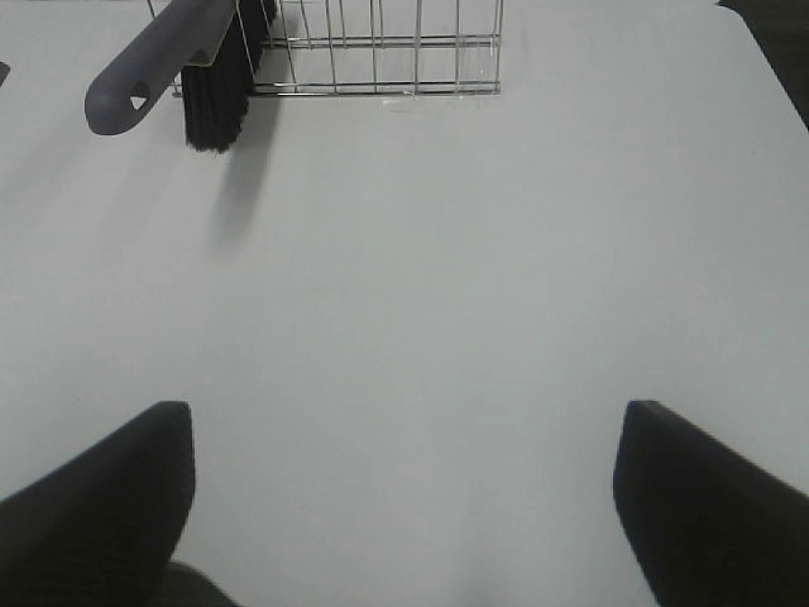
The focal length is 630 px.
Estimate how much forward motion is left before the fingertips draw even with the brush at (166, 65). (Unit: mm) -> About 290 millimetres.
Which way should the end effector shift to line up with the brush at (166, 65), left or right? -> Easy: left.
